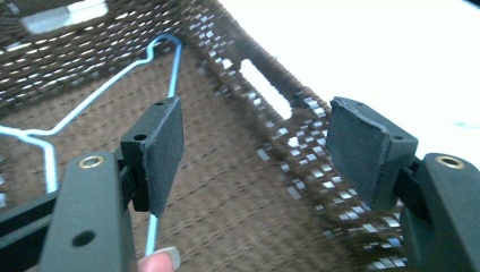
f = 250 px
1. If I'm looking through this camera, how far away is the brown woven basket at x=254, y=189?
around 252 mm
